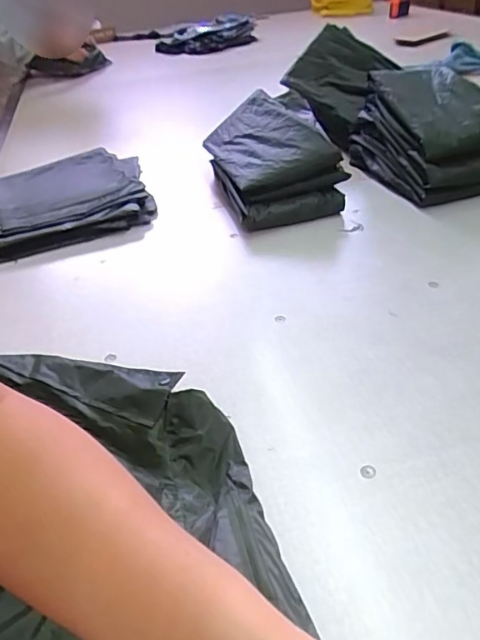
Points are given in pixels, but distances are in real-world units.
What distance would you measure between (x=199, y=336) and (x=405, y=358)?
255 mm

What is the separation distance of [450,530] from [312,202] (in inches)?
23.53

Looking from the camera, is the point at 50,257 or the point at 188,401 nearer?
the point at 188,401

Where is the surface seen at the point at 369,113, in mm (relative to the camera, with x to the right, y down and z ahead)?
(262, -416, 1010)

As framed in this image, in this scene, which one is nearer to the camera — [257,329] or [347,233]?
[257,329]

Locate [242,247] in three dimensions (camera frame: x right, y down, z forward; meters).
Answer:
(0.005, -0.118, 0.821)

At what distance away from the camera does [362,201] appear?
90.0cm

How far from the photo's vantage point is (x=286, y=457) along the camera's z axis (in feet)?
1.59

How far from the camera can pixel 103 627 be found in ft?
0.69

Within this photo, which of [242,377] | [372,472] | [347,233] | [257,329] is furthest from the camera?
[347,233]

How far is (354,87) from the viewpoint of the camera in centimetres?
111.0

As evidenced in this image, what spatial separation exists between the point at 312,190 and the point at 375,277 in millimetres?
240

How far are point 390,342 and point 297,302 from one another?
13.9 cm

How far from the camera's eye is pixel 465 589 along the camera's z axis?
0.38m

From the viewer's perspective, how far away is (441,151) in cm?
85.7

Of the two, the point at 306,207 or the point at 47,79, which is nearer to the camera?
the point at 306,207

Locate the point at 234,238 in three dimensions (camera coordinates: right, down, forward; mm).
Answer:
(-9, -137, 842)

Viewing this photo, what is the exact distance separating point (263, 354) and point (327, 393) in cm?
9.8

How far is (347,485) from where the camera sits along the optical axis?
45.5cm

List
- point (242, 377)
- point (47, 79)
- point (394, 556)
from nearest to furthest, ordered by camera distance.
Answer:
1. point (394, 556)
2. point (242, 377)
3. point (47, 79)

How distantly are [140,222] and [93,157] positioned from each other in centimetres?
31.6

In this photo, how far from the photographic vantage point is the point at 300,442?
1.624 ft

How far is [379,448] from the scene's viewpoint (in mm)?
479
